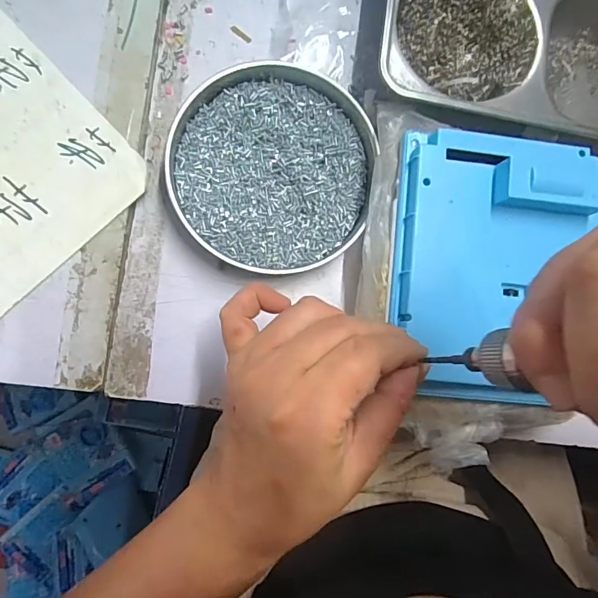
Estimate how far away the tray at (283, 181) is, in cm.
29.2
